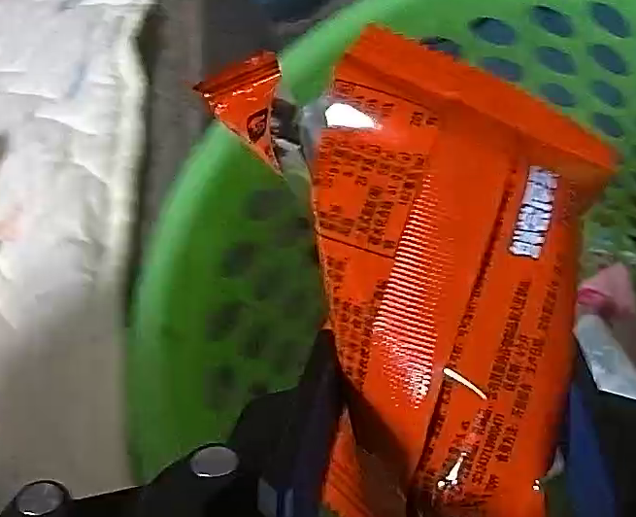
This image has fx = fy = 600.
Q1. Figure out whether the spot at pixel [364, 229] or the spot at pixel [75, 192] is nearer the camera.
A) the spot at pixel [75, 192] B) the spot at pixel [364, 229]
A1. B)

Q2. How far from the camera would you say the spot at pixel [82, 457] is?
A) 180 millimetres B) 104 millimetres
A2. A)

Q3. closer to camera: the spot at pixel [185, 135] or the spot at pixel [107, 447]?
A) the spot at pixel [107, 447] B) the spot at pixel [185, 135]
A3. A)

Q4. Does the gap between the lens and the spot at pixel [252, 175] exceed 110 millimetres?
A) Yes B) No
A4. A)

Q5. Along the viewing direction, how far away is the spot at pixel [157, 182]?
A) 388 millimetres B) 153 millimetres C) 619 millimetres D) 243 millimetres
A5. D)

